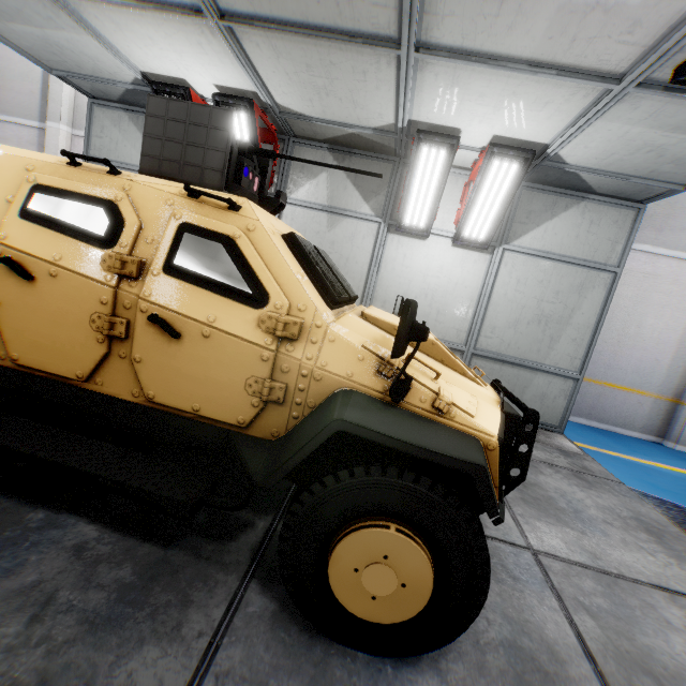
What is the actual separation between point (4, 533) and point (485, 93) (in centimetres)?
541

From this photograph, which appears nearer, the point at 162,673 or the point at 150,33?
the point at 162,673

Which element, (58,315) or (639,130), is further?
(639,130)

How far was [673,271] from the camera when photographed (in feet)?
24.0

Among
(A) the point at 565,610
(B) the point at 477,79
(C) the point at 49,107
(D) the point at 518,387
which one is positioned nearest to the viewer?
(A) the point at 565,610

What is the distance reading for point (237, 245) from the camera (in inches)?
74.8

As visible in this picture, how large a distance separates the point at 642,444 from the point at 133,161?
12006 millimetres

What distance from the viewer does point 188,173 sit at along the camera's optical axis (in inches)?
92.0

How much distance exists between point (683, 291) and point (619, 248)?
3.23 m

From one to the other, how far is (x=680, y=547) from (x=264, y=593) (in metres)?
4.02

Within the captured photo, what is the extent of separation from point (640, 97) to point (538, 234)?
2636 mm

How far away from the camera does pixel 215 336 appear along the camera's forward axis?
5.98ft

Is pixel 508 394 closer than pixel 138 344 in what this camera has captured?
No

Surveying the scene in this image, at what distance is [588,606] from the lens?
233cm

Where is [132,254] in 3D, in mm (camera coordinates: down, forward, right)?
(-496, 1924, -1181)

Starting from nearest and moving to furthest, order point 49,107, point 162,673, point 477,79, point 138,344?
point 162,673
point 138,344
point 477,79
point 49,107

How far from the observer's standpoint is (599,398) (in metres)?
7.88

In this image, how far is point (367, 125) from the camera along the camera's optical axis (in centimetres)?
512

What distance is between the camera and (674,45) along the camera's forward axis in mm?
2572

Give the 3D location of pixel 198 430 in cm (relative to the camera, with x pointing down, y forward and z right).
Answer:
(49, 193, -81)

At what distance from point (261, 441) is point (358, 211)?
5.20 m

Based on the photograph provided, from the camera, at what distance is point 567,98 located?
11.5ft

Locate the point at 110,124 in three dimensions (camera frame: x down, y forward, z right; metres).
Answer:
(-4.15, 6.53, -4.42)
